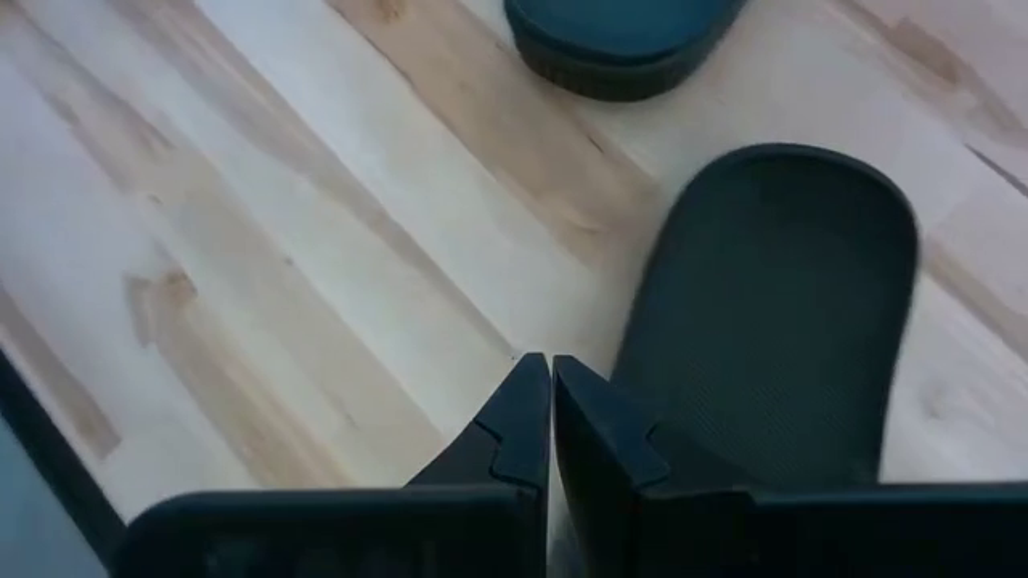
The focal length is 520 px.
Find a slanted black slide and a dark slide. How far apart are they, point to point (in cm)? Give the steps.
Slanted black slide: at (615, 48), depth ~ 18.6 cm
Dark slide: at (768, 320), depth ~ 17.9 cm
Gap in the image plane ~ 10.9 cm
Depth gap = 18.6 - 17.9 = 0.7 cm
Total distance = sqrt(gap in the image plane**2 + depth gap**2) = sqrt(10.9**2 + 0.7**2) = 10.9 cm
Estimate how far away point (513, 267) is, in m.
0.215
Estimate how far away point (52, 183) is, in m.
0.254
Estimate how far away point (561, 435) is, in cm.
9.0
